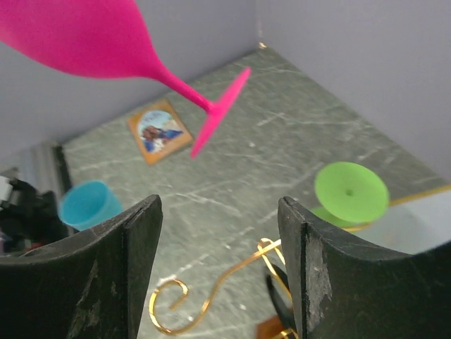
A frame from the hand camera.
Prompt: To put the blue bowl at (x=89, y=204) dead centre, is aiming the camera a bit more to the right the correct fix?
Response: no

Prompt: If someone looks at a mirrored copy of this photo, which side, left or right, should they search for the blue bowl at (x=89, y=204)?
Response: right

